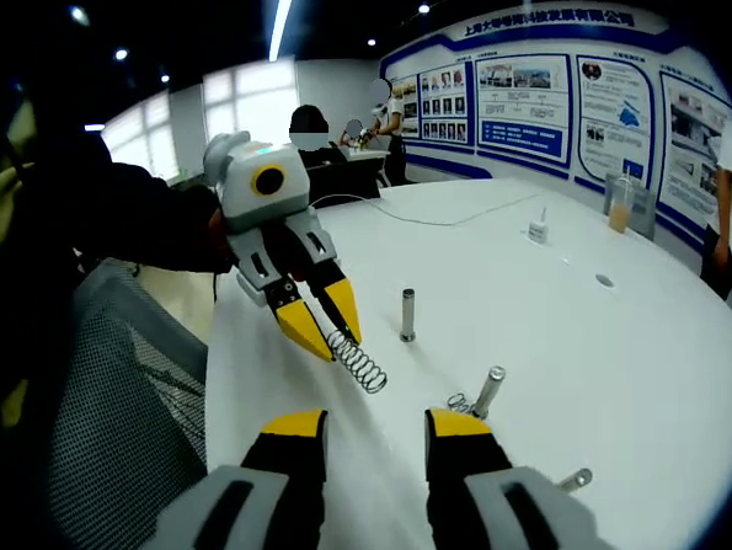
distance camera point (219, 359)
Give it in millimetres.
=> approximately 250 millimeters
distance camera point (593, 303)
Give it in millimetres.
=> approximately 267 millimeters
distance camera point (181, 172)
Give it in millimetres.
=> approximately 3456 millimeters
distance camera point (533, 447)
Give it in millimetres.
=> approximately 137 millimeters
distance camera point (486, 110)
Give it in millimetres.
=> approximately 2142 millimeters
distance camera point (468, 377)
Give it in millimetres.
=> approximately 210 millimeters
